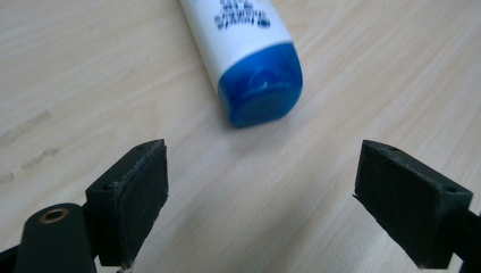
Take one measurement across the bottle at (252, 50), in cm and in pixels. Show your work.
True size ≈ 5.1 cm
Opposite edges: (207, 68), (289, 36)
Size in pixels = sqrt((289 - 207)^2 + (68 - 36)^2) = 88 px
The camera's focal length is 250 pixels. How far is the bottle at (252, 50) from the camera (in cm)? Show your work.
Distance = focal length * true size / size in pixels = 250 * 5.1 / 88 = 14.5 cm
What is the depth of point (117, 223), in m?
0.062
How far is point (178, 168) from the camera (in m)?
0.134
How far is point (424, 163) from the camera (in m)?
0.143
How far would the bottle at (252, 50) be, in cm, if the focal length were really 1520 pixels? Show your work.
Distance = focal length * true size / size in pixels = 1520 * 5.1 / 88 = 88.1 cm
